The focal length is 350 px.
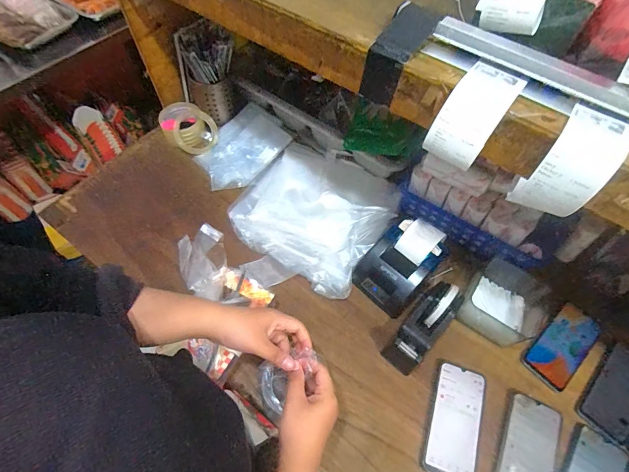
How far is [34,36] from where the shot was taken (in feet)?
3.083

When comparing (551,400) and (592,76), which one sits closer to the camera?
(592,76)

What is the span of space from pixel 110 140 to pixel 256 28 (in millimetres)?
1091

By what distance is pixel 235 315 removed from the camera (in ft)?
1.444

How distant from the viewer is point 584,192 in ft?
1.110

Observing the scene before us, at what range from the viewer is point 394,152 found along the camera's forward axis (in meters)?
0.741

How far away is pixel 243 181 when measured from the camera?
78.3 cm

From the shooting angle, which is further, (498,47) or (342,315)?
(342,315)

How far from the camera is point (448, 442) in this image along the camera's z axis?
1.786ft

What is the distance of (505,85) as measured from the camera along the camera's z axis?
36.0 centimetres

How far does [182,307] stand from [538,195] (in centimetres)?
41.8

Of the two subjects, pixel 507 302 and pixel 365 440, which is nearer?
pixel 365 440

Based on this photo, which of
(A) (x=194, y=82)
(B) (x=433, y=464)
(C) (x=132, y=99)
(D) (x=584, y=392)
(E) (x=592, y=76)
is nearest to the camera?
(E) (x=592, y=76)

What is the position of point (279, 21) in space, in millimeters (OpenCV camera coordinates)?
(-45, -277, 449)

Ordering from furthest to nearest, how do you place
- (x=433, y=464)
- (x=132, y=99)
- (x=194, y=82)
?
(x=132, y=99) → (x=194, y=82) → (x=433, y=464)

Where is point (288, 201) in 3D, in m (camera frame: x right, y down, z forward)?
(-0.054, -0.074, 0.740)

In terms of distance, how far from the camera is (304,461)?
1.238 feet

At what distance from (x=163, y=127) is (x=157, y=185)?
133 millimetres

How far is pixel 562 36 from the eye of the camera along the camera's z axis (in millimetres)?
375

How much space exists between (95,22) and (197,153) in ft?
1.929

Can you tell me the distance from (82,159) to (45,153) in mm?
123

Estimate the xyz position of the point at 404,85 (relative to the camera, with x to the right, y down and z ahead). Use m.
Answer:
(0.103, -0.173, 0.399)

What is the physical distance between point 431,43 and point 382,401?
20.72 inches
